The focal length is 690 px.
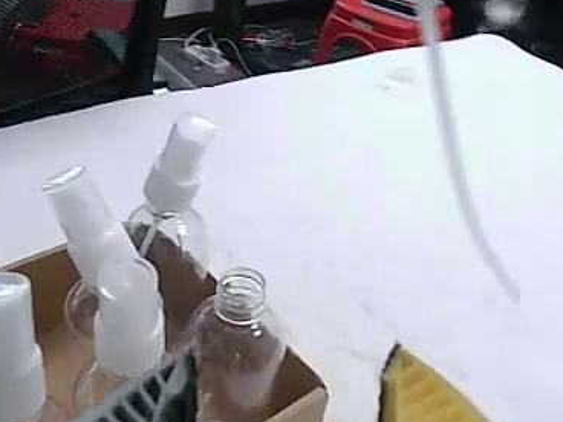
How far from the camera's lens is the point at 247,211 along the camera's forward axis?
528mm

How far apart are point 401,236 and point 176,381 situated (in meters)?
0.432

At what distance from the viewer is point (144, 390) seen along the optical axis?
11.2cm

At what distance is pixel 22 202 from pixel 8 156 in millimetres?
59

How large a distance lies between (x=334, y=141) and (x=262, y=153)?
71mm

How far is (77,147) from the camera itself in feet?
1.833

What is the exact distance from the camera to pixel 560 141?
67.6 centimetres

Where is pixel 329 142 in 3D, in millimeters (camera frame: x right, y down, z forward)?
(43, -60, 617)

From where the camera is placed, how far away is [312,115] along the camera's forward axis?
0.646 metres

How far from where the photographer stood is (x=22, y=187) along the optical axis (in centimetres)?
51.0

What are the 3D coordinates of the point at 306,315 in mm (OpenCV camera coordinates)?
(16, 69, 455)

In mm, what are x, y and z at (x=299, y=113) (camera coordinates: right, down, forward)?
(16, -90, 645)

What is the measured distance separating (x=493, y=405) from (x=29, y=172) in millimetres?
367

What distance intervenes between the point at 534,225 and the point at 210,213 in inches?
10.27

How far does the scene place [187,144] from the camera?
32.7cm

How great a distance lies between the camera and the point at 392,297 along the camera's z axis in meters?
0.483

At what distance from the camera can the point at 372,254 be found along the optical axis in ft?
1.681
